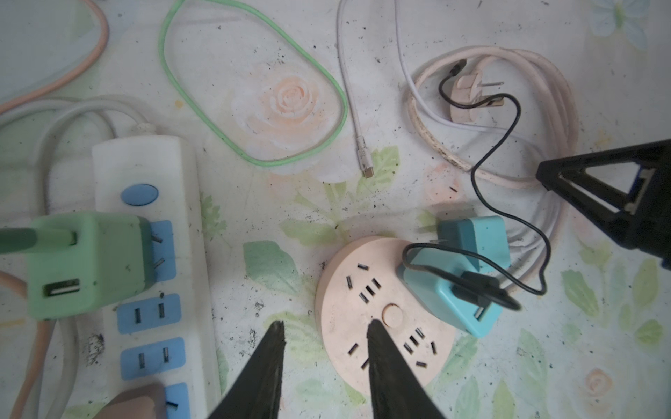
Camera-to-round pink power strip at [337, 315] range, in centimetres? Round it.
Approx. 16 cm

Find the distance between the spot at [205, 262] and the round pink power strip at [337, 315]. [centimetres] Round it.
Approx. 10 cm

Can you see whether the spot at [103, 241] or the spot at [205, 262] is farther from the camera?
The spot at [205, 262]

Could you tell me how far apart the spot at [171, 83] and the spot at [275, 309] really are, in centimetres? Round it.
Approx. 18 cm

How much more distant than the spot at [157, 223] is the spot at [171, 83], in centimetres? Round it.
Approx. 4 cm

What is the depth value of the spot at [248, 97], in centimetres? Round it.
Approx. 19 cm

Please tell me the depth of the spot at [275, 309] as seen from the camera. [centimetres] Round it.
Approx. 18 cm

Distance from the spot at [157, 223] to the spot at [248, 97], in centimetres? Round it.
Approx. 11 cm

